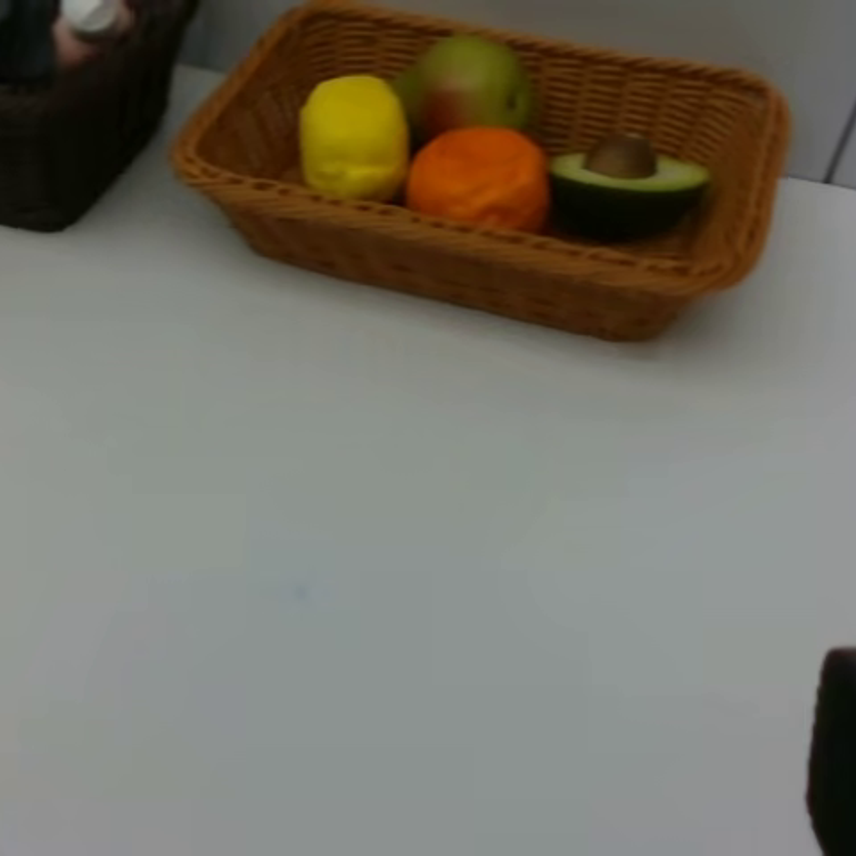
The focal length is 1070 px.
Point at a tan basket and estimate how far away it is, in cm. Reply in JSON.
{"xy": [503, 284], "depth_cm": 53.3}
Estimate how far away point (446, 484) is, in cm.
49.1
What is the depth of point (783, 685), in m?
0.422
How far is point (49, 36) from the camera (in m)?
0.561
